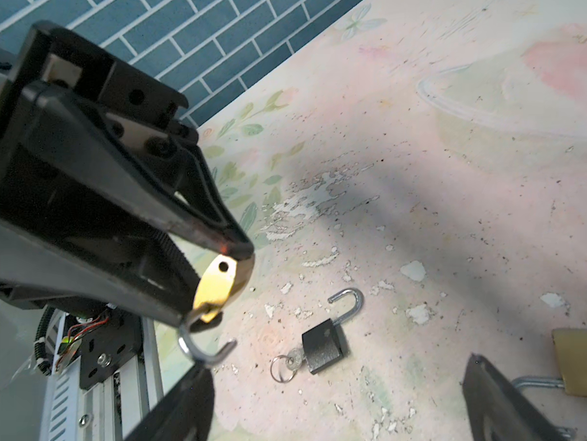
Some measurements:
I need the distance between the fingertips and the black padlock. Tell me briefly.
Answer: Around 7.3 inches to the black padlock.
